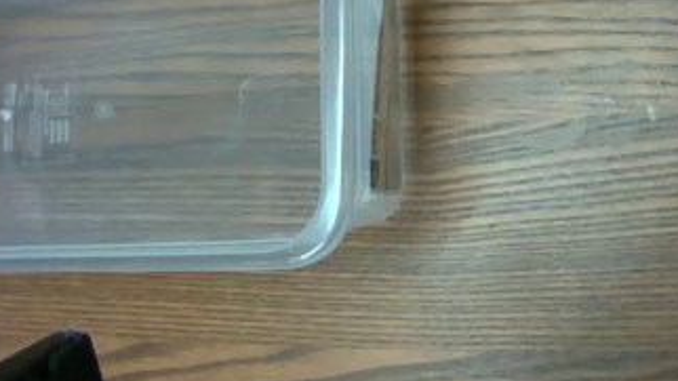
(1) In this picture, how far from the camera is the container @ (125, 83), in meters? Number only.
Solution: 0.339
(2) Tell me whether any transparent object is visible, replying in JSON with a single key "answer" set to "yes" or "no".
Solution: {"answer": "yes"}
(3) How much deeper does the spot at (177, 207) sit in the image than the spot at (609, 167), in meters? Number only.
Solution: 0.070
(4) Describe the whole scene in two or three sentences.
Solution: A clear plastic container or lid with a rounded corner and a raised rim lies on a brown wood-grain surface, extending out of view at the upper left. Part of a black object, probably the gripper, shows in the bottom left corner. The right side of the surface is otherwise bare.
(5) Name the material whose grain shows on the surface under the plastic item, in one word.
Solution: Wood
(6) Checking: how far is the spot at (222, 297) from my camera right now, in meters? Number only.
Solution: 0.318
(7) From the viewpoint of this shot, is the spot at (613, 344) under 0.2 metres away? Return a boolean.
Solution: False
